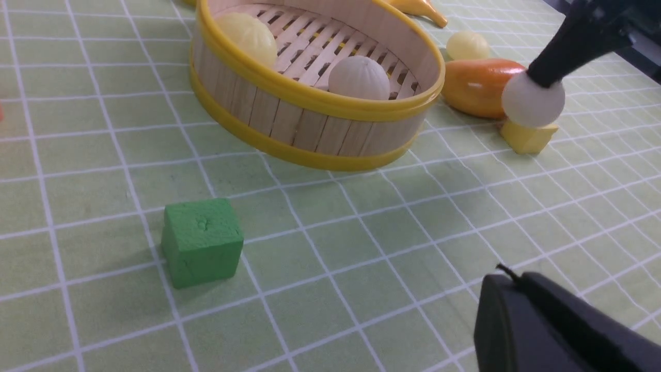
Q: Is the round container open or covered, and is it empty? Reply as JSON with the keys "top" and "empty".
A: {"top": "open", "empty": false}
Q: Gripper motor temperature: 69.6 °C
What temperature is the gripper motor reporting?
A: The gripper motor is reporting 69.6 °C.
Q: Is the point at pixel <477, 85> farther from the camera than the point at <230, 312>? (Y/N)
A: Y
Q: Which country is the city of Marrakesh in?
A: Marrakesh is in Morocco.
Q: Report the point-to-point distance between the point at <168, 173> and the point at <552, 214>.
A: 33.2 cm
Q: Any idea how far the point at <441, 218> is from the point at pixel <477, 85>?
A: 18.0 cm
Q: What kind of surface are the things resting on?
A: They are on a flat, pale greenish-grey surface marked with a pattern of lines.
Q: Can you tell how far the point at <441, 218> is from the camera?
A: 37.3 cm
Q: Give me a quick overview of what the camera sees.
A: A round, tan container with yellow bands holds a couple of pale, egg-shaped objects. A green block sits in front of it, and an orange-red rounded object, a yellow block and a few other small things are behind it. Dark gripper parts come in from the right side.
